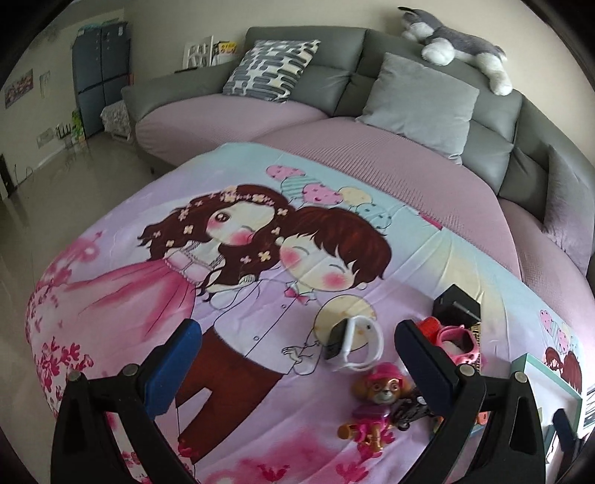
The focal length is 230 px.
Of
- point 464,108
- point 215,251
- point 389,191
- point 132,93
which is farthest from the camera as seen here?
point 132,93

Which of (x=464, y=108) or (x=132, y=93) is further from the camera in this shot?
(x=132, y=93)

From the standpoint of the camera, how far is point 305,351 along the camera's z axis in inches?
7.78

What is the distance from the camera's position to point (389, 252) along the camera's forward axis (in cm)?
28.4

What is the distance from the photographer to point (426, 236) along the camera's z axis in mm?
319

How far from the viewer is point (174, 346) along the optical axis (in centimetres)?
8.1

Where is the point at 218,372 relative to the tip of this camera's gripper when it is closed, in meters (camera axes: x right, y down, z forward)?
(-0.067, 0.066, 0.043)

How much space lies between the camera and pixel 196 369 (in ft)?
0.561

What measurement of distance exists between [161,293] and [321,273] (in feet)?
0.587

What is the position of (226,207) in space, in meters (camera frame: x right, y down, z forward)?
(-0.097, -0.068, 0.304)

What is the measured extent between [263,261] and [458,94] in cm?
92.8

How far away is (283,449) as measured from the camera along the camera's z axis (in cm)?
13.6

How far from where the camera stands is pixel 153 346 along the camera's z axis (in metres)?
0.175

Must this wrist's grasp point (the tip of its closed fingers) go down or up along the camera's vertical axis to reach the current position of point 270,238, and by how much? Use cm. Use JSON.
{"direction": "up", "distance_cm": 5.6}

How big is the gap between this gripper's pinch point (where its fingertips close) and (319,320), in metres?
0.096

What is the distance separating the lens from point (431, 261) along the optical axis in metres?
0.282

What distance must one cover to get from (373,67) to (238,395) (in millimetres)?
1208

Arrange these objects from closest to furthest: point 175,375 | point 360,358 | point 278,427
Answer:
1. point 175,375
2. point 278,427
3. point 360,358

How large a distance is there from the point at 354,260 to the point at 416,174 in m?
0.366

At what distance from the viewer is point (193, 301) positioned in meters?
0.212

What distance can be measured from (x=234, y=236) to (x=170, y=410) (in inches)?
8.18

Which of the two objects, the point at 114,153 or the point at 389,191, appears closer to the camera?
the point at 389,191

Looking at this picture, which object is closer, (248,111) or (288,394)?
(288,394)

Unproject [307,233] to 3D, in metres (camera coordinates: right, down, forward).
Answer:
(0.014, -0.029, 0.288)

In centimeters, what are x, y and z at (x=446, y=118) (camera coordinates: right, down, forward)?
(52.6, -48.3, 56.2)

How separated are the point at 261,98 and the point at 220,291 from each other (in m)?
0.941

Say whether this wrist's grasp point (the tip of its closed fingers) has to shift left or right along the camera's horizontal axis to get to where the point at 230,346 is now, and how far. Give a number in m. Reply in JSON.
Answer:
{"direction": "left", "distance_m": 0.060}
